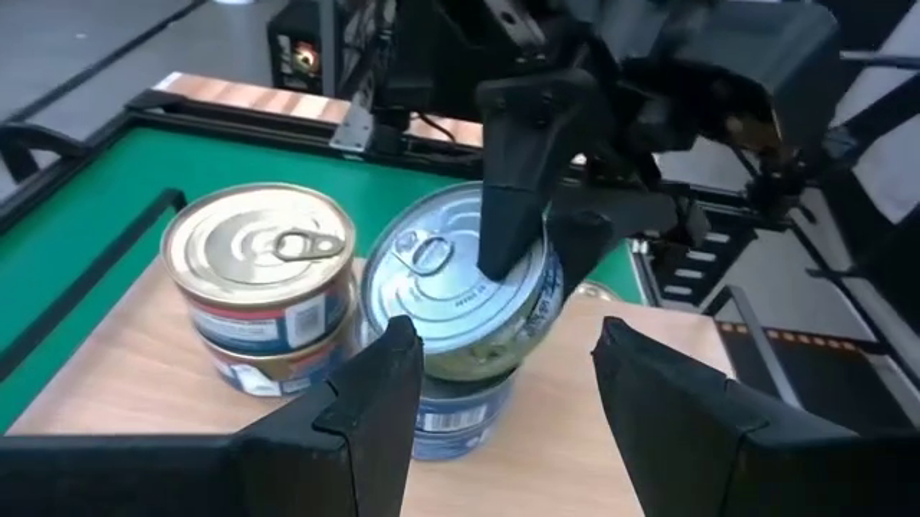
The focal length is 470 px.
- How far am I from the gold-lidded tin near (256, 246), measured at the fingertips (centimetres)? Tell me briefly.
- roughly 16.2 centimeters
